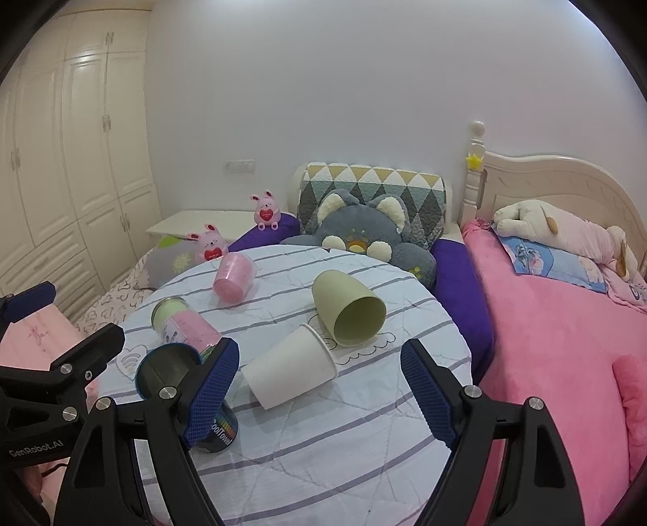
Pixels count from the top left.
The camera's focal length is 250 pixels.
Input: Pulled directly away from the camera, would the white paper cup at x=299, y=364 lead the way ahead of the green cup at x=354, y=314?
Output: No
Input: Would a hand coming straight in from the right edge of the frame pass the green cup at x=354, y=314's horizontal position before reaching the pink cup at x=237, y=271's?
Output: Yes
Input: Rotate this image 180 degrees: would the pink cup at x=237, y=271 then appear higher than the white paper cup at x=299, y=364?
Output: No
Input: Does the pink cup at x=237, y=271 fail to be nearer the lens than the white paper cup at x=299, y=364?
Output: Yes
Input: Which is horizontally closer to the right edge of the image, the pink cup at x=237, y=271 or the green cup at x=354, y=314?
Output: The green cup
